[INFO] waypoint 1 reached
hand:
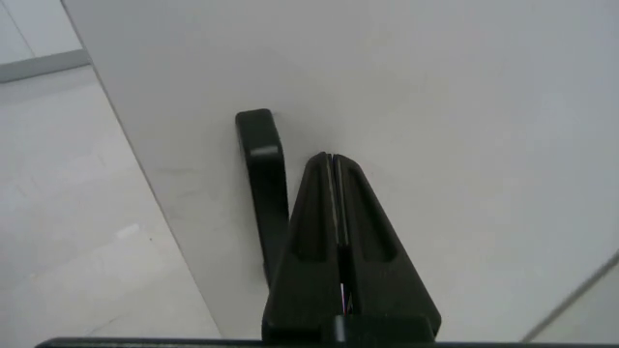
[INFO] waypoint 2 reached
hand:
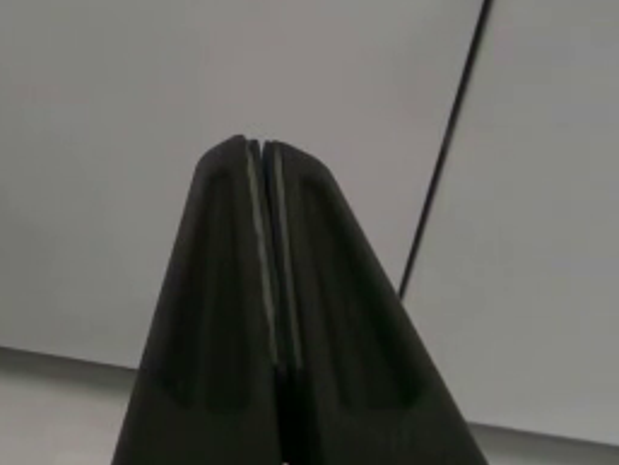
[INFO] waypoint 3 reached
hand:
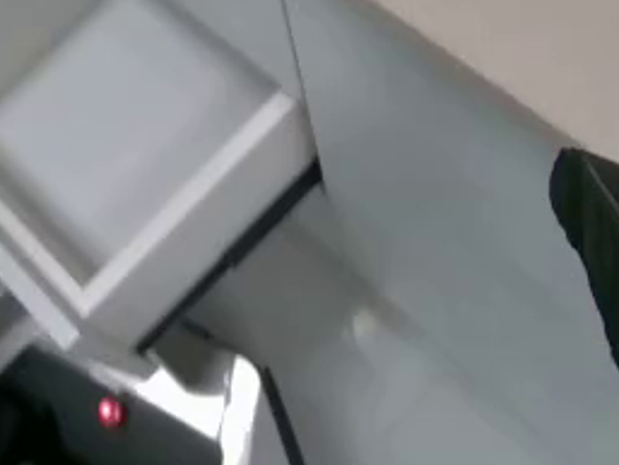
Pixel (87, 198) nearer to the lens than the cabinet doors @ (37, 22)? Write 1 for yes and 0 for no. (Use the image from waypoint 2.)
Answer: 0
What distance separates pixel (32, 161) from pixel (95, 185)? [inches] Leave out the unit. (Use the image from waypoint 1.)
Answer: 12.7
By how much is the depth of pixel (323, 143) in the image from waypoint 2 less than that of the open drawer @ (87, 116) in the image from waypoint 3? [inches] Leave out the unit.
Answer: 13.6
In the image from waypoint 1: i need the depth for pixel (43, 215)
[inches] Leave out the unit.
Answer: 39.5
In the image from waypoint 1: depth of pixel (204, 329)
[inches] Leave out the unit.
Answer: 27.9
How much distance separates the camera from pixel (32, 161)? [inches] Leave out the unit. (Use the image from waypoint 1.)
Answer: 46.7
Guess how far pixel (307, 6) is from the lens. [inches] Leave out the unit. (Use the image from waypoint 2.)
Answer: 14.4
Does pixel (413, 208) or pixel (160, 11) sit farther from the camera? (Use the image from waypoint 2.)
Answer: pixel (413, 208)
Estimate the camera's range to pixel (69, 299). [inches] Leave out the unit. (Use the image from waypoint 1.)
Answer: 30.5
